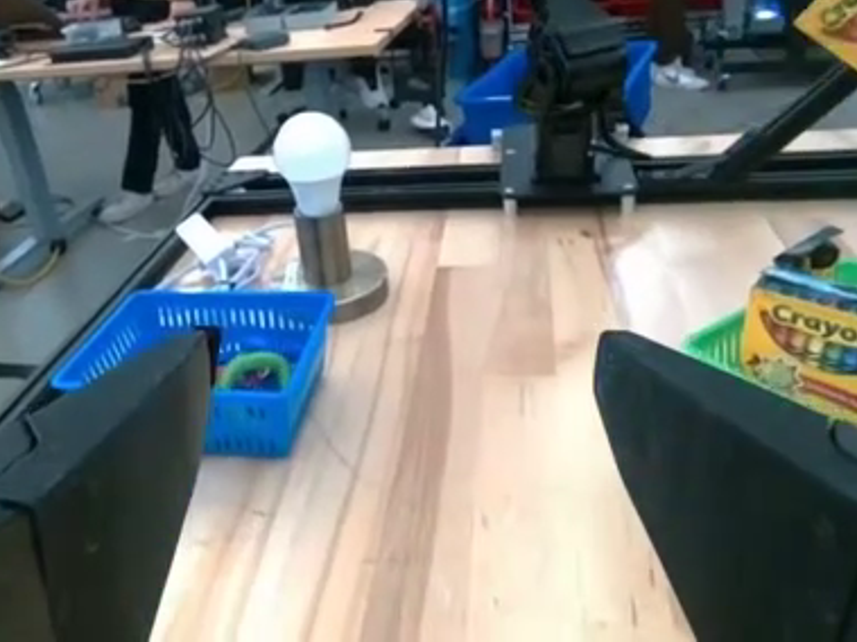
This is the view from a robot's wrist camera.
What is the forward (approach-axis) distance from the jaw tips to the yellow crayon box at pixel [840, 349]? 20 cm or so.
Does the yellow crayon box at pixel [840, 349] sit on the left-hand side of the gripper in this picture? nope
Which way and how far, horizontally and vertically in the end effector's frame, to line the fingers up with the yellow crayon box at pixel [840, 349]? Shift 22 cm right and 11 cm down.
